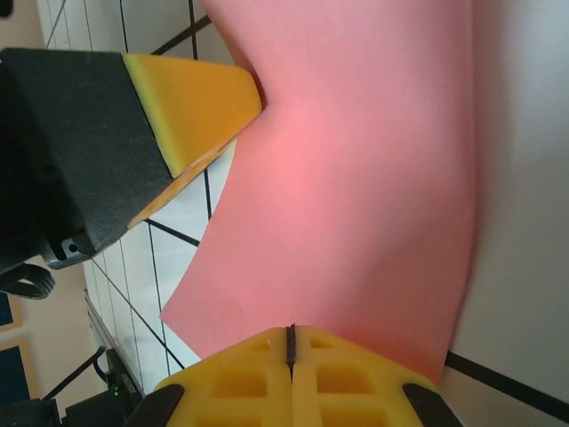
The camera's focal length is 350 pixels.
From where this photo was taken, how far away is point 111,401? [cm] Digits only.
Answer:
38.9
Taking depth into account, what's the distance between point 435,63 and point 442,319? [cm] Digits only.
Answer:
5.6
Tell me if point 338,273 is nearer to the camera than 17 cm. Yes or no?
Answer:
Yes.
